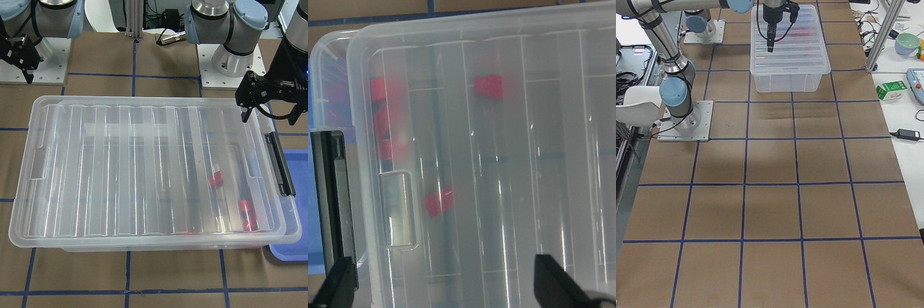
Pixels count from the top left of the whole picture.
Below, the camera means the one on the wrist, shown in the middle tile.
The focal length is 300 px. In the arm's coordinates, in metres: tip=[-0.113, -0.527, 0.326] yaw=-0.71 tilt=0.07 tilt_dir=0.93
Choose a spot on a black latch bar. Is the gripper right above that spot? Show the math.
Black latch bar: pixel (333, 199)
Going straight down, the gripper lands at: (427, 182)
Gap right in the picture ≈ -0.099 m
Gap up in the picture ≈ 0.008 m, after correcting for the viewing angle (in raw pixels, the point is below the landing spot)
Picture right, in the arm's axes = (cos(yaw), sin(yaw)) = (cos(-0.71), sin(-0.71)) = (0.758, -0.652)
Picture up, in the arm's axes = (-sin(yaw), cos(yaw)) = (0.652, 0.758)
Move = gap right · picture right + gap up · picture up = -0.099 · (0.758, -0.652) + 0.008 · (0.652, 0.758) = (-0.070, 0.071) m
Target = tip + move = (-0.113, -0.527) + (-0.070, 0.071) = (-0.183, -0.456) m
Distance to move = √((-0.070)² + 0.071²) = 0.100 m
Lined up (within 0.02 m)? 0.100 ≥ 0.02, so no
